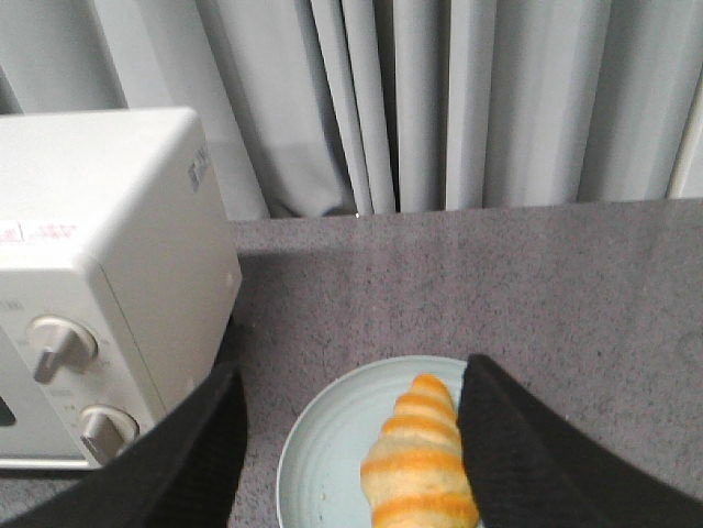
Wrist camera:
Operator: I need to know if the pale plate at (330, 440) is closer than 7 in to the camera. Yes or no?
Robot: no
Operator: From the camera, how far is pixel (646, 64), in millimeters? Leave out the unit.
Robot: 592
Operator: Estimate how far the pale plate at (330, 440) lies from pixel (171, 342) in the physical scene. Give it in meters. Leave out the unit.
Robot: 0.139
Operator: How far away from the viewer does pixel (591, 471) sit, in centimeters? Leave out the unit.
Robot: 7.1
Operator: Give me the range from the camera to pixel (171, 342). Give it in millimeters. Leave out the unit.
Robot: 361
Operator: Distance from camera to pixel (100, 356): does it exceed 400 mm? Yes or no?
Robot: no
